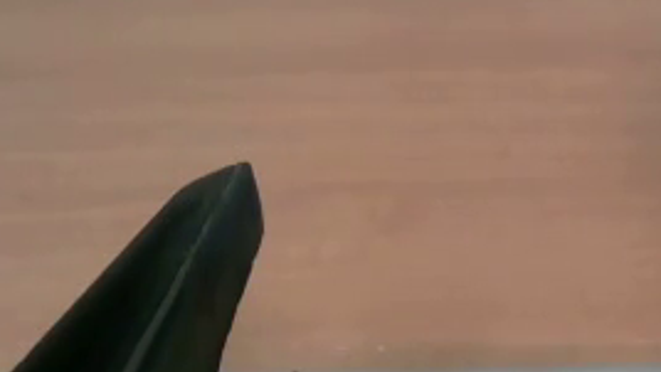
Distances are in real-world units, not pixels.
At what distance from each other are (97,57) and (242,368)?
32.9 cm

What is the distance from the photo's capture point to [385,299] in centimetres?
40.7

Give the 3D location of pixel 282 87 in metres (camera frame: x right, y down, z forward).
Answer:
(-0.029, -0.067, 0.573)

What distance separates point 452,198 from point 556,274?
0.08 meters

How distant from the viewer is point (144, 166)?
52.6 centimetres

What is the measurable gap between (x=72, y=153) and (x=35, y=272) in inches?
4.07

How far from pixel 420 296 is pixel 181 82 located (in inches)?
10.66

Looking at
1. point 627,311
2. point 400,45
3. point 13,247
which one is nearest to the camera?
point 627,311

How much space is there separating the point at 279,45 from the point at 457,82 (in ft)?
0.47

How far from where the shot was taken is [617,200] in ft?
1.43

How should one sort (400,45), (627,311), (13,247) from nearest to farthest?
(627,311) < (13,247) < (400,45)

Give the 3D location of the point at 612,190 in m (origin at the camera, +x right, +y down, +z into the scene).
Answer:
(0.162, 0.002, 0.444)

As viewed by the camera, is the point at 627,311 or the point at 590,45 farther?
the point at 590,45

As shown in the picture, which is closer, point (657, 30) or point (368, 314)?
point (368, 314)

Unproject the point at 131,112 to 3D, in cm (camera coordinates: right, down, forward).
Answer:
(-12.6, -4.8, 57.5)

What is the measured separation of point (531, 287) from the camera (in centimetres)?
39.7

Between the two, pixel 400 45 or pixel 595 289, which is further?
pixel 400 45

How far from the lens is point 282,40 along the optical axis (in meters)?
0.62

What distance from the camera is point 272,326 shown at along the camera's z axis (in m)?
0.41

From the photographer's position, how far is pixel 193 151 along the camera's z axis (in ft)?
1.74

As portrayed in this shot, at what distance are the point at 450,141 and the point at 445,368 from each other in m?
0.17

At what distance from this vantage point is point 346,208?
1.532 feet

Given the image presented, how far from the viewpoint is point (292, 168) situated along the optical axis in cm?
50.3
